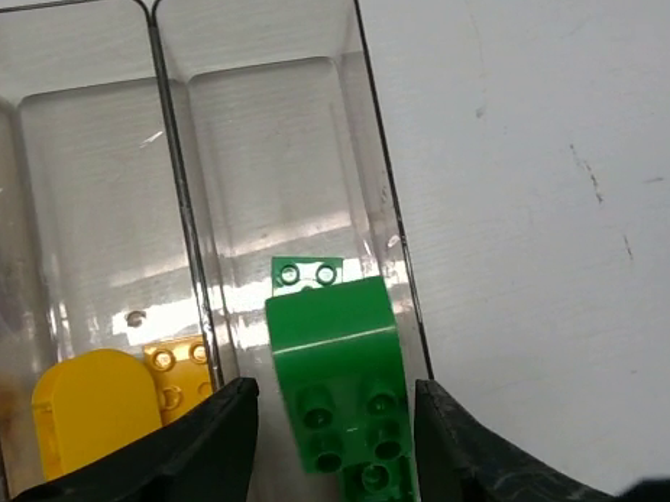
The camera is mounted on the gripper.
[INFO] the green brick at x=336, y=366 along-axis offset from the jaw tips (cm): 0.7
